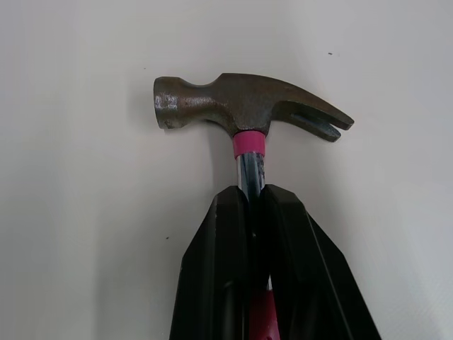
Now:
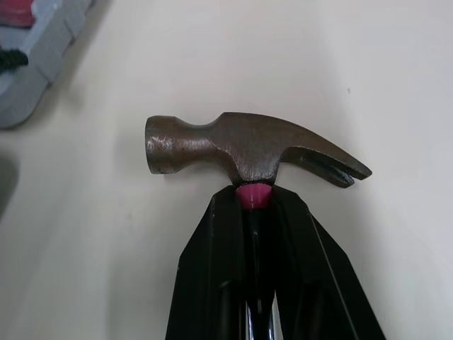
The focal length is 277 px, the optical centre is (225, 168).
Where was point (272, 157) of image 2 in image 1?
moved
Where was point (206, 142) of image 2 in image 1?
moved
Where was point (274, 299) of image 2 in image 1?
on the gripper
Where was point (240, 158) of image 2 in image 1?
moved
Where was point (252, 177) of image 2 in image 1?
moved
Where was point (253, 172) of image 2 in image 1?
moved
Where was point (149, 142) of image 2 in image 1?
moved
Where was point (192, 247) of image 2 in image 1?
on the gripper
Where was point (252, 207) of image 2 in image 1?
moved
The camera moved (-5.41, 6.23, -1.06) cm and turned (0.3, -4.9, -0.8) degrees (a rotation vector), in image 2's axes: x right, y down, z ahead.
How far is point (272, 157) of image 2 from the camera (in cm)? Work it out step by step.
Same point in image 1: it moved, so can't triangulate
Estimated depth ≈ 9.4 cm
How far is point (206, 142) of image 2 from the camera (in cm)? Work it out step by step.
Same point in image 1: it moved, so can't triangulate
Estimated depth ≈ 9.4 cm
